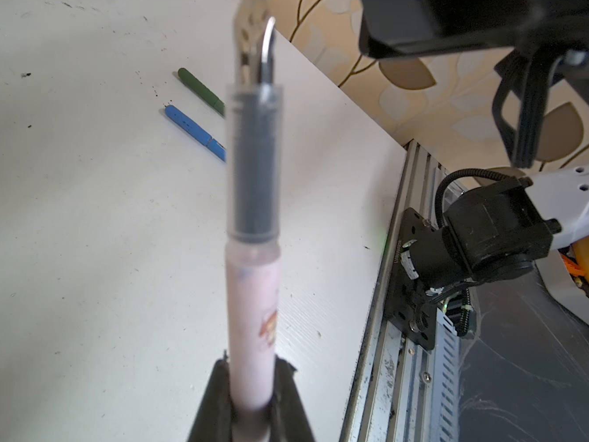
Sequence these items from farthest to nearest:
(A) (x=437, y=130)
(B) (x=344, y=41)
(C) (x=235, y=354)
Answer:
(A) (x=437, y=130) > (B) (x=344, y=41) > (C) (x=235, y=354)

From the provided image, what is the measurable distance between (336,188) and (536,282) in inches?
18.32

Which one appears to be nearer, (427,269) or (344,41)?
(427,269)

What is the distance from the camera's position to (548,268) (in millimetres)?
651

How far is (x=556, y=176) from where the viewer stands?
32.3 centimetres

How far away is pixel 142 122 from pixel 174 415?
10.09 inches

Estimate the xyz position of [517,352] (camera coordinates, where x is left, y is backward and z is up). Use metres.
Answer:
(-0.317, -0.487, -0.177)

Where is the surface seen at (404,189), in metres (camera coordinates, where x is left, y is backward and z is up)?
(-0.182, -0.532, 0.051)

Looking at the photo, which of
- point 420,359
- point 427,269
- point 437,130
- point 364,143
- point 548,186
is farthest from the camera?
point 437,130

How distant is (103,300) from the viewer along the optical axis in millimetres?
206

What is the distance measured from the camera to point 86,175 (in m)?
0.23

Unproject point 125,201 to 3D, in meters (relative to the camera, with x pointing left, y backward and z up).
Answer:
(0.152, -0.246, 0.017)

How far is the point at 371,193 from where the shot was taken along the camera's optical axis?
1.549ft

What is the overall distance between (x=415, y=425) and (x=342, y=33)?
1.935 ft

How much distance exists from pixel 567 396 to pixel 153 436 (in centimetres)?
59.1

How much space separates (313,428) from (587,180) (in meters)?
0.33

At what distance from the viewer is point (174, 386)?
0.21 metres

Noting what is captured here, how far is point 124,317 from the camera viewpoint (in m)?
0.21

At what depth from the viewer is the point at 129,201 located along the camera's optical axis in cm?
24.8

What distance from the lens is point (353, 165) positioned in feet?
1.58

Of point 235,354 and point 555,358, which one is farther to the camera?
point 555,358

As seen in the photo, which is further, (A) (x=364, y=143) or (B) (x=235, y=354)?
(A) (x=364, y=143)

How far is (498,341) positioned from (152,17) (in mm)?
645
